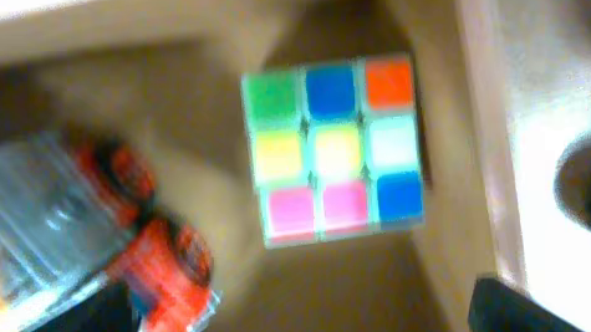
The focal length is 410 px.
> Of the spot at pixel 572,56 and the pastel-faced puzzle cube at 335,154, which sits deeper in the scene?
the spot at pixel 572,56
